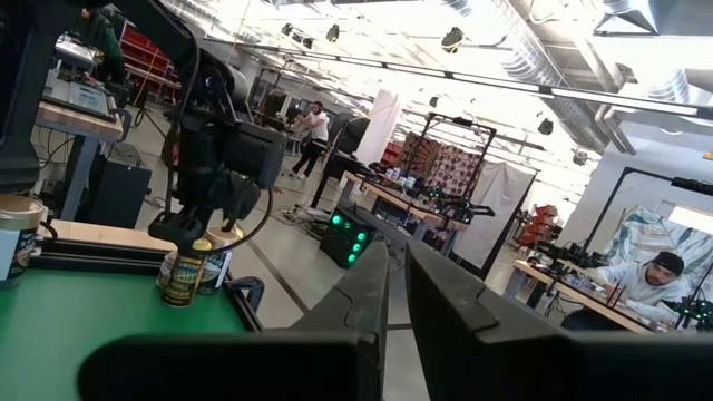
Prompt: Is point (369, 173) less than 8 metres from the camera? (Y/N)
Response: Y.

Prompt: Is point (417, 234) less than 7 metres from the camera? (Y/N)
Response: Y.

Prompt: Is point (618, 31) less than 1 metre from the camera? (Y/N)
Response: N.

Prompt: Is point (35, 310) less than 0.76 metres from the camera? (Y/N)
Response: Y.

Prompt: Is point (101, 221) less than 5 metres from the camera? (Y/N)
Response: Y.

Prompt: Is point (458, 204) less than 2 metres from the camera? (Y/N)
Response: N.

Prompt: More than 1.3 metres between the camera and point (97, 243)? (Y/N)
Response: N.

